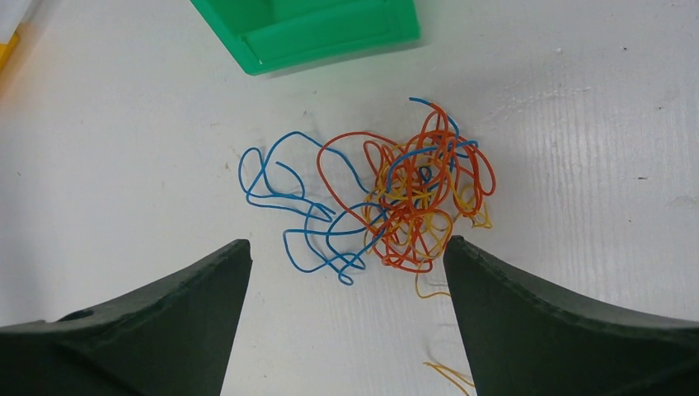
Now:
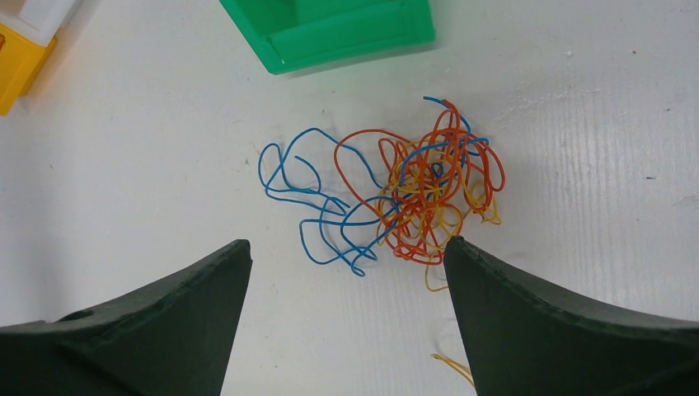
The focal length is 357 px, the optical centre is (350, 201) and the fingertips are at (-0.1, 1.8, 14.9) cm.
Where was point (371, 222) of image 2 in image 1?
[357, 230]
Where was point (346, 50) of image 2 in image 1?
[327, 49]
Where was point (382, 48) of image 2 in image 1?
[365, 46]
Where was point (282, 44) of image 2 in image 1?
[258, 44]
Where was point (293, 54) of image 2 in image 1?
[271, 53]
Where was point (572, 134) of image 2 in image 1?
[563, 134]
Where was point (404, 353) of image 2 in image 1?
[395, 360]
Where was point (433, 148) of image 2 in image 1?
[421, 152]
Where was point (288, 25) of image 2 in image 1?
[265, 23]
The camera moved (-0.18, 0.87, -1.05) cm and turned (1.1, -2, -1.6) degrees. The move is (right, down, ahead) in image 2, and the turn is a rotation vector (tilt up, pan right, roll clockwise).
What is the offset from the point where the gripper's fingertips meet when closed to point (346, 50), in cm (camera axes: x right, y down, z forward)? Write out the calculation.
In image 1: (327, 49)
Lens distortion: small
Without the rotation = (327, 49) rotated by (-1.1, 2, 1.6) degrees = (344, 57)
Shift in y = 57 - 50 = 7 px, too small to triangulate
Depth ≈ 23.2 cm
Right of the camera = (x - centre x) · depth / focal length = (346 - 350) · 23.2 / 357 = -0.3 cm
Down from the camera = (y - centre y) · depth / focal length = (50 - 201) · 23.2 / 357 = -9.8 cm
Offset = (right, down, depth) - fingertips = (-0.3, -9.8, 23.2) - (-0.1, 1.8, 14.9) = (-0.2, -11.6, 8.3) cm
Between the fingers? no
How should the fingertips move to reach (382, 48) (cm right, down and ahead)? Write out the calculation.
In image 1: (365, 46)
Lens distortion: small
Without the rotation = (365, 46) rotated by (-1.1, 2, 1.6) degrees = (382, 54)
Shift in y = 54 - 48 = 6 px, too small to triangulate
Depth ≈ 22.7 cm
Right of the camera = (x - centre x) · depth / focal length = (382 - 350) · 22.7 / 357 = 2.0 cm
Down from the camera = (y - centre y) · depth / focal length = (48 - 201) · 22.7 / 357 = -9.7 cm
Offset = (right, down, depth) - fingertips = (2.0, -9.7, 22.7) - (-0.1, 1.8, 14.9) = (2.1, -11.5, 7.8) cm
Between the fingers? no
